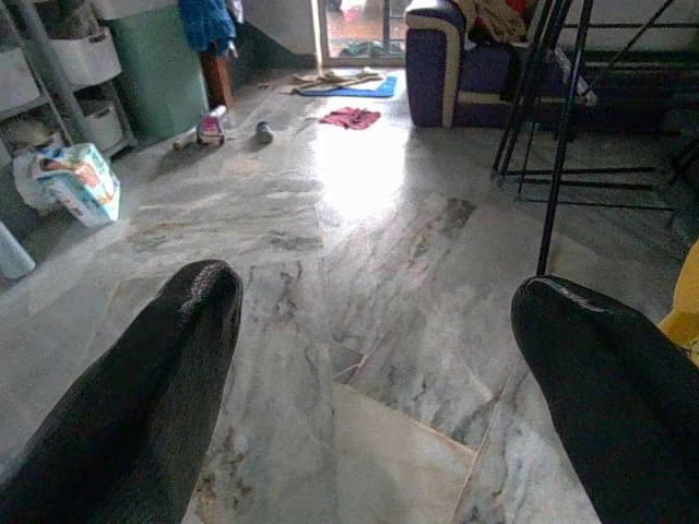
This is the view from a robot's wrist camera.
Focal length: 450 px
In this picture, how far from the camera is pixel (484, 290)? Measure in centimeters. The depth is 117.3 centimeters.
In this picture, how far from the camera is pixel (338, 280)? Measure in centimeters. The depth is 122.4 centimeters.
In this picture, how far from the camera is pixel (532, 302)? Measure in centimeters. The depth is 9.4 centimeters.
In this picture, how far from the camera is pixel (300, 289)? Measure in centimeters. The depth is 119.8 centimeters.
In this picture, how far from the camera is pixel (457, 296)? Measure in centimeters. The depth is 115.9 centimeters.
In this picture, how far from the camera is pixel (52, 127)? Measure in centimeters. The depth is 156.9 centimeters.
